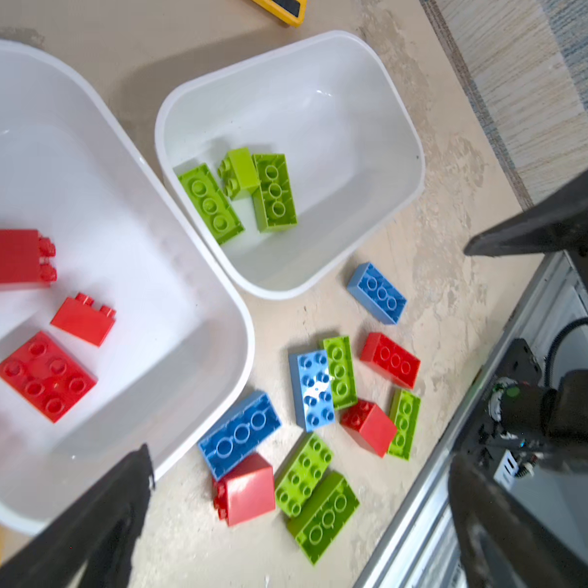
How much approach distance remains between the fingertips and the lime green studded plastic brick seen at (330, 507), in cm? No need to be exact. It's 12 centimetres.
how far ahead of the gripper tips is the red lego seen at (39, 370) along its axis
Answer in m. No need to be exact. 0.11 metres from the fingertips.
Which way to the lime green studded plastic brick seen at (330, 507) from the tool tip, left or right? Right, that's it.
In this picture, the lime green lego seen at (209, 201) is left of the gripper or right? That's left.
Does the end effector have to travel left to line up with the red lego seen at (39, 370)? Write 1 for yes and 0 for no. 1
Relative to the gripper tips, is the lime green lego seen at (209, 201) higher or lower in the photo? In the photo, the lime green lego seen at (209, 201) appears higher than the gripper tips.
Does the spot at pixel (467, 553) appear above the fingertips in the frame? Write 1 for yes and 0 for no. 0.
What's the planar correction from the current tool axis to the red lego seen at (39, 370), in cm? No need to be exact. Move the gripper 16 centimetres left and 5 centimetres down.
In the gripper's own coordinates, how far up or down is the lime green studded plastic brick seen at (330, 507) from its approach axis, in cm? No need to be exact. Go 21 centimetres down.
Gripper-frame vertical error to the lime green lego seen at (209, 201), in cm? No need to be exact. Move 2 centimetres up.
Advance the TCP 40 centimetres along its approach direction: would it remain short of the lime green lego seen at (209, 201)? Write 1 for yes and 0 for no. 0
